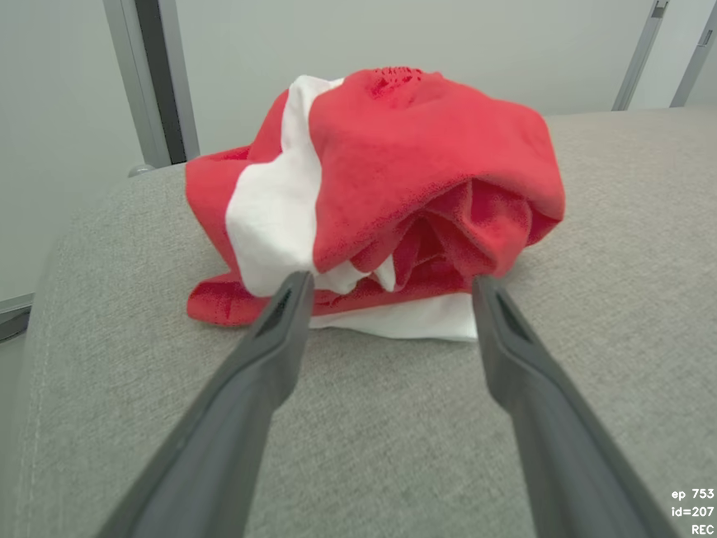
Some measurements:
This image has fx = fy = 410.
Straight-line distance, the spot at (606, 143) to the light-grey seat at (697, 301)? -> ~8.9 inches
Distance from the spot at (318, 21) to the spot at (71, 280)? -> ~19.4 inches
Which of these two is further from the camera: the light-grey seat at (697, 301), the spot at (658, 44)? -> the spot at (658, 44)
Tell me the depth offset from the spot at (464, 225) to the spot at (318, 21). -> ~17.8 inches
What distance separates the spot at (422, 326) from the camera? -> ~6.8 inches
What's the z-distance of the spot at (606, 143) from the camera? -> ~14.0 inches
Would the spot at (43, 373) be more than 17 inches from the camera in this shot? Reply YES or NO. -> NO
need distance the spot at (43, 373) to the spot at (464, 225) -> ~8.1 inches
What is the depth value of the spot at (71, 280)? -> ~9.9 inches
